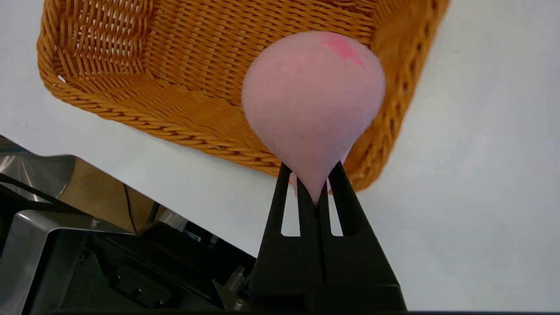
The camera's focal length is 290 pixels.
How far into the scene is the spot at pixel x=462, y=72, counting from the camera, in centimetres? Roughly 26.9 cm.
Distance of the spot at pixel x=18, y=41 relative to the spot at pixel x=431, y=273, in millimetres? Somewhere around 533 mm.
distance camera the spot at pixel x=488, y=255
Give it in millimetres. Its depth is about 270 mm.
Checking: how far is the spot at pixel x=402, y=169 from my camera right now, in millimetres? I'd estimate 278 mm.
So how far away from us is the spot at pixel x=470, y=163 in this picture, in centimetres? The depth is 27.0 cm.
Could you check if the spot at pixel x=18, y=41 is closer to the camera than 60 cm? yes
